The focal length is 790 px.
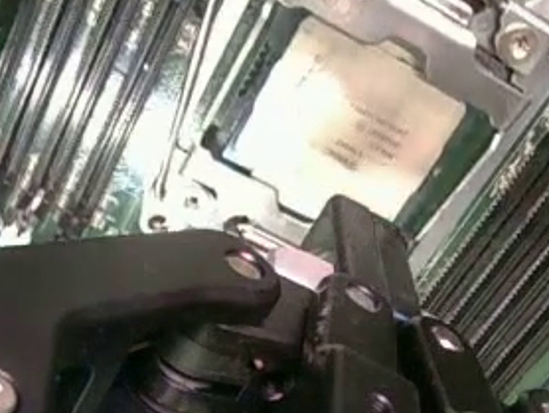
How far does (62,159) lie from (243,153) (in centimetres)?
4.6

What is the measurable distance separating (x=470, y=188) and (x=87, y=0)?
0.10 meters

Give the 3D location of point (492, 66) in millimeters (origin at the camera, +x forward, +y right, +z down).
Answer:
(181, 50, -32)

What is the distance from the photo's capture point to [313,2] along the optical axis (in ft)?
0.56

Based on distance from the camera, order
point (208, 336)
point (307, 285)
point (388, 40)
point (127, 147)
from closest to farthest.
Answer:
point (208, 336) < point (307, 285) < point (388, 40) < point (127, 147)

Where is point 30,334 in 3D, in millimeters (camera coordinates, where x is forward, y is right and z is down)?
(82, -26, 14)

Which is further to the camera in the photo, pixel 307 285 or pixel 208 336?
pixel 307 285

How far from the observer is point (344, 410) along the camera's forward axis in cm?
9.0

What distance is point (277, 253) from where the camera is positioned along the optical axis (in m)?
0.14

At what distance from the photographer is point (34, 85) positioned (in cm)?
18.9

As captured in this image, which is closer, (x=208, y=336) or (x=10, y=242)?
(x=208, y=336)

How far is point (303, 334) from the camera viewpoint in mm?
119

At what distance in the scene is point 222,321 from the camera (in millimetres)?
109

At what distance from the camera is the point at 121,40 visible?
0.18 metres

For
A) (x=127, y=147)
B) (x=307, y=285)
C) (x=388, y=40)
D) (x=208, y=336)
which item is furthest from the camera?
(x=127, y=147)

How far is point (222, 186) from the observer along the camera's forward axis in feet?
0.64

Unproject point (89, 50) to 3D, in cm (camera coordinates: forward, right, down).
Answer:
(18.5, -4.2, -3.5)

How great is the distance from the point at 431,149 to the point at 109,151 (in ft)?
0.26

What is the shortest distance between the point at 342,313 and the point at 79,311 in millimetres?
44

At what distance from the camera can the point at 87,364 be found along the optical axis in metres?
0.10

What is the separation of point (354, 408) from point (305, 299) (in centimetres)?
3.9

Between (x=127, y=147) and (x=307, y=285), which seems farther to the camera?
(x=127, y=147)

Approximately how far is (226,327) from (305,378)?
0.046 ft
